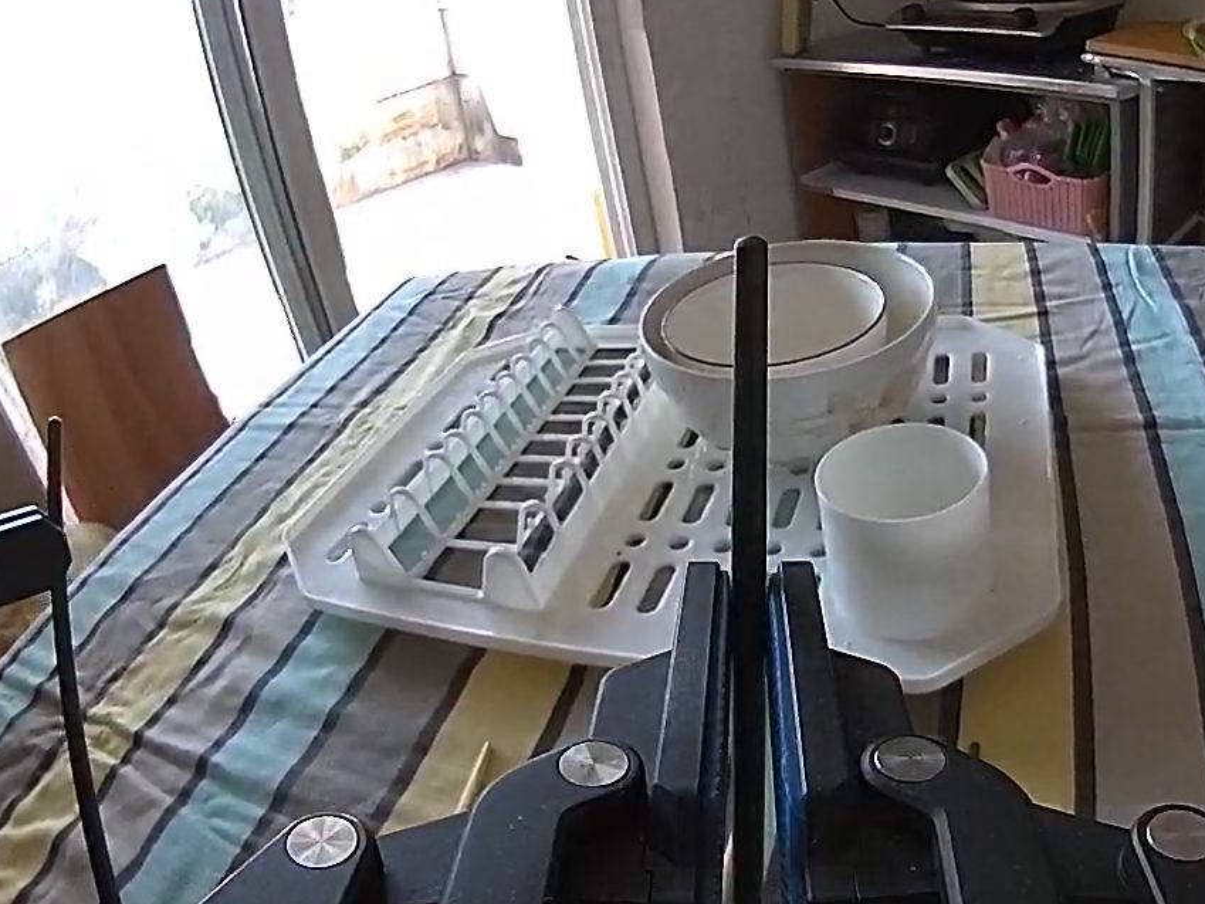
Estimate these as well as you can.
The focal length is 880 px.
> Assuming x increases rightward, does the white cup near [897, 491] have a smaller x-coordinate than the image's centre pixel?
no
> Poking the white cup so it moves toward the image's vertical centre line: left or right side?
right
